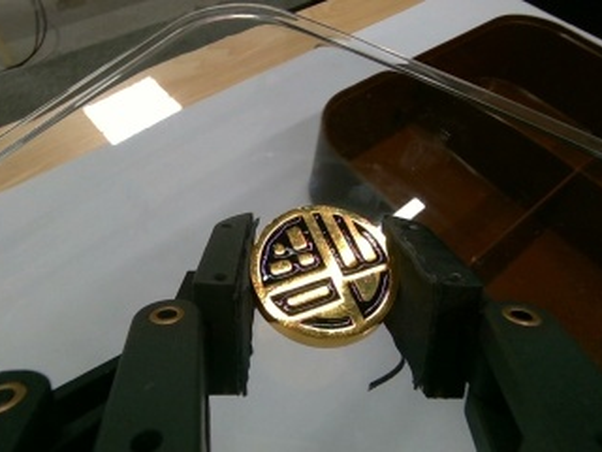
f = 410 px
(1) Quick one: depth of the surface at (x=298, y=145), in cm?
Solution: Roughly 31.7 cm.
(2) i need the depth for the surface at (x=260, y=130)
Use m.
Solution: The depth is 0.322 m.
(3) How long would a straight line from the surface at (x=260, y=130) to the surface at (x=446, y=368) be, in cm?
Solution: 27.4 cm or so.
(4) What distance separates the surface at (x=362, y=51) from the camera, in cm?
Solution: Around 39.4 cm.
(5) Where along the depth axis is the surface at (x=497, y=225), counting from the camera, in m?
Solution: The camera is 0.292 m from the surface at (x=497, y=225).
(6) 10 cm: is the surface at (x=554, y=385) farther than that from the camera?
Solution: nope
